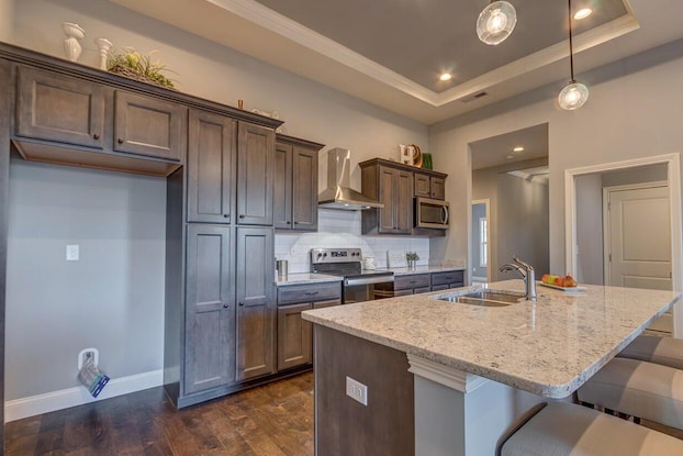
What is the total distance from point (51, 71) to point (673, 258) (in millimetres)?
5234

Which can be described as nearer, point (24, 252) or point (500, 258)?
point (24, 252)

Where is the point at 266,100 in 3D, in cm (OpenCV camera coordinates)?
(-82, -139, 361)

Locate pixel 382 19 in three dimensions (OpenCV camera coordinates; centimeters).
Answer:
(38, -195, 310)

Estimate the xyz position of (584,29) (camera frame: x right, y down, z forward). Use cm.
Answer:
(236, -193, 324)

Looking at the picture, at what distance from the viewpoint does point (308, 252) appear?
12.8 feet

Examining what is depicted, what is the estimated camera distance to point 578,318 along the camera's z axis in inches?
58.1

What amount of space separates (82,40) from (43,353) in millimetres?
2354

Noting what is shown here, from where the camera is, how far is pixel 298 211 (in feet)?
11.4

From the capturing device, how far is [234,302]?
2744 mm

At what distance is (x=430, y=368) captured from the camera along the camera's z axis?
102 centimetres

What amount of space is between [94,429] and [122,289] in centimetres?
98

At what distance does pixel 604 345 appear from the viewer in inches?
41.6

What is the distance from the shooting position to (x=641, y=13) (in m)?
2.84

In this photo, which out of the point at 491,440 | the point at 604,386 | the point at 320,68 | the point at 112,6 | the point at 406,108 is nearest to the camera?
the point at 491,440

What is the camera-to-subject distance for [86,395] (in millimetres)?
2483

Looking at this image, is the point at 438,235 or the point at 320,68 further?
the point at 438,235

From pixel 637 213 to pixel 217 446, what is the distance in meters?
6.06

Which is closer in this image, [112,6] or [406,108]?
[112,6]

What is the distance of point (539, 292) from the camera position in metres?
2.25

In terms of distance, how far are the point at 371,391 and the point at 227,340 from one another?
69.6 inches

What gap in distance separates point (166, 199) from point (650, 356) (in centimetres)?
354

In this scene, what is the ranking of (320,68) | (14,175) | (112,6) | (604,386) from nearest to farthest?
(604,386) → (14,175) → (112,6) → (320,68)
